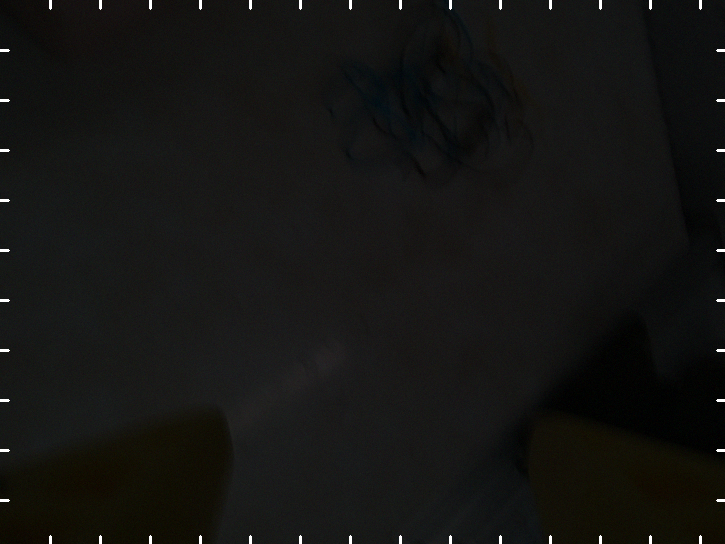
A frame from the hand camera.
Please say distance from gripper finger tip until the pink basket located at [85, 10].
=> 5.9 inches
